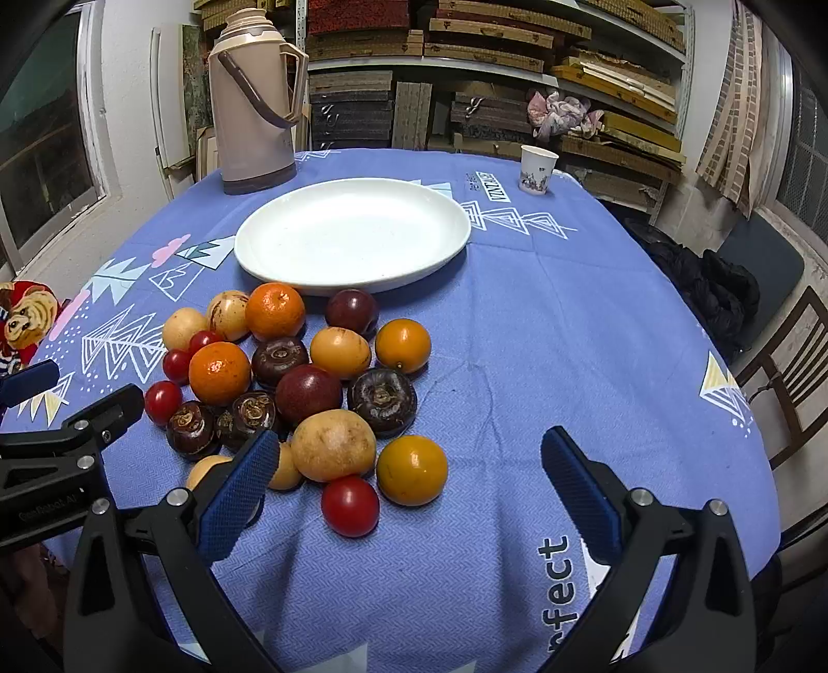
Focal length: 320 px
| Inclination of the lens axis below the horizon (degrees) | 46 degrees |
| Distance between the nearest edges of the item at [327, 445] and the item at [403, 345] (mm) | 53 millimetres |
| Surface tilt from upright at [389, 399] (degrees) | 84 degrees |
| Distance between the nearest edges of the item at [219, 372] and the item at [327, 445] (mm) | 62 millimetres |
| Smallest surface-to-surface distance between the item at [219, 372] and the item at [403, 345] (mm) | 85 millimetres |
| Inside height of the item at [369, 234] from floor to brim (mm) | 29 millimetres |
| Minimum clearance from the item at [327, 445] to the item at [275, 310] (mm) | 92 millimetres |
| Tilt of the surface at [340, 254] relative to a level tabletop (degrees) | 0 degrees |
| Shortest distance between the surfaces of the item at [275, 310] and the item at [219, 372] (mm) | 25 millimetres |
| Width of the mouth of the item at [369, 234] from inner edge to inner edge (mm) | 248 millimetres |
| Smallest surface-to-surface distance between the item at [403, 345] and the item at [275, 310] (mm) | 61 millimetres |
